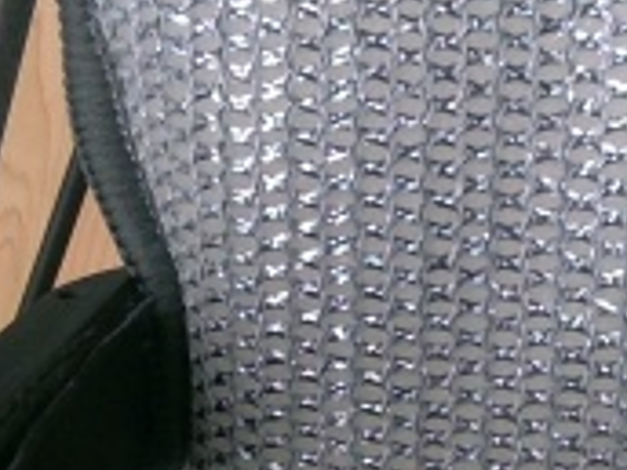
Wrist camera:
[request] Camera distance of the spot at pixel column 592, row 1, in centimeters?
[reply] Estimated at 7 cm.
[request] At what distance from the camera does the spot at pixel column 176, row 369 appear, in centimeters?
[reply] Depth: 8 cm.
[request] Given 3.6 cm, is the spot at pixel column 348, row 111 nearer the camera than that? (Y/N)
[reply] N.
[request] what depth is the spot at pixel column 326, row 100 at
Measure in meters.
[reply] Depth: 0.07 m.
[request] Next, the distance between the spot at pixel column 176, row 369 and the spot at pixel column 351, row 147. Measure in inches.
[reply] The distance is about 1 in.
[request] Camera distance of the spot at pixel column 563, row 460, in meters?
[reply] Maybe 0.08 m.
